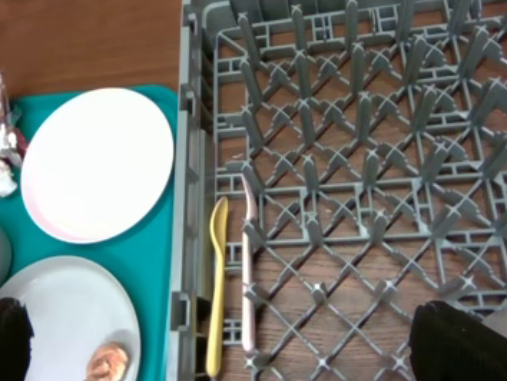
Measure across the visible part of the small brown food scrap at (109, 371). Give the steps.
Real size: about 3.6 cm
Edges: (90, 359), (121, 380)
Size in pixels = sqrt((121 - 90)^2 + (380 - 359)^2) = 37 px
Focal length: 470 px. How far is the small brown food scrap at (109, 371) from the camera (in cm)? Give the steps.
Distance from the camera = focal length * real size / size in pixels = 470 * 3.6 / 37 = 45.7 cm
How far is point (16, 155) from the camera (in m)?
0.546
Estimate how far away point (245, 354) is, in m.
0.416
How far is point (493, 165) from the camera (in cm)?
40.2
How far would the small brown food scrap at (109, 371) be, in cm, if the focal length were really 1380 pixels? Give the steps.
Distance from the camera = focal length * real size / size in pixels = 1380 * 3.6 / 37 = 134.3 cm
